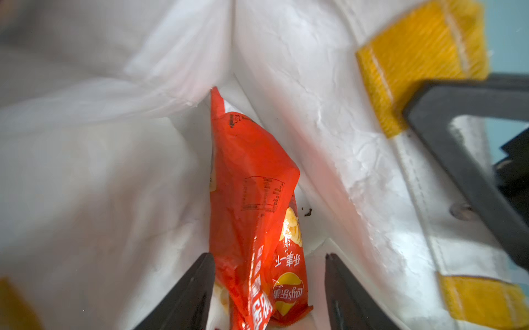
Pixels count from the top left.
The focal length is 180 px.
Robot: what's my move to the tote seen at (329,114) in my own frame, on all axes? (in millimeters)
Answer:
Right 32 mm, up 65 mm and forward 30 mm
